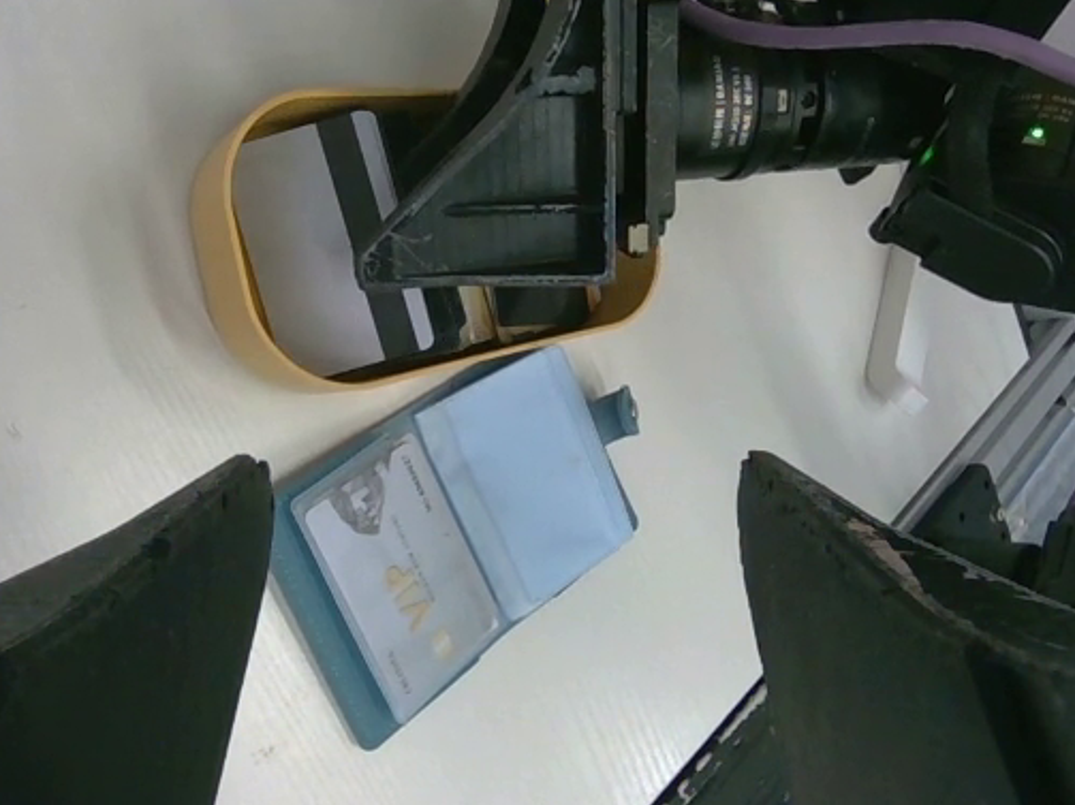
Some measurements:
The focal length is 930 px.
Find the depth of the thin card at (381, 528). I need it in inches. Approx. 13.5 inches.
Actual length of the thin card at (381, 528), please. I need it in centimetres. Approx. 9.4 centimetres.
